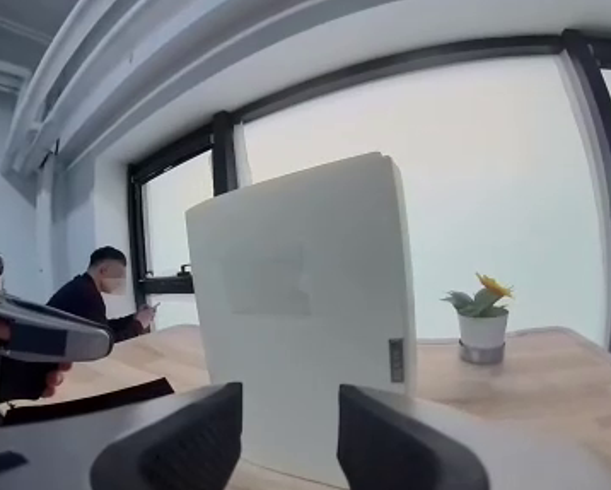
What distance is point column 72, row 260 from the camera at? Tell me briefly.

Roughly 1622 millimetres.

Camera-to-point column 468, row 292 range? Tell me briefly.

It's roughly 917 millimetres from the lens.

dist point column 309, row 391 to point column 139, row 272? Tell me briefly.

The distance is about 1840 millimetres.

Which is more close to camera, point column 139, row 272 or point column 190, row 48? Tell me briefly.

That's point column 190, row 48.

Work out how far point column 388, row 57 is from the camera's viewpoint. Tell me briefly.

Roughly 969 millimetres from the viewpoint.

